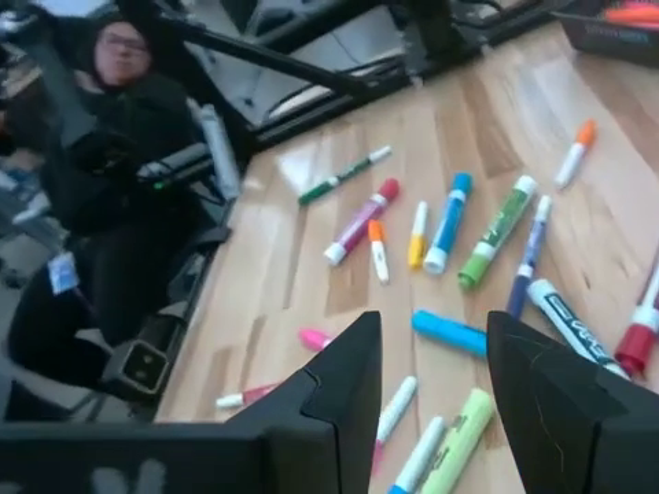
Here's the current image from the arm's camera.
sideways alignment to the orange marker at pixel column 586, row 135 (inches; count right as positive): 6.7
the blue marker at pixel column 446, row 232 distance from fingertips (inches): 11.6
forward gap from the gripper tips along the gripper's axis to the orange marker at pixel column 586, row 135 (inches): 12.9
the orange marker at pixel column 586, row 135 vert. offset from the tool axis, wrist cam (inches; count up as positive): 0.4
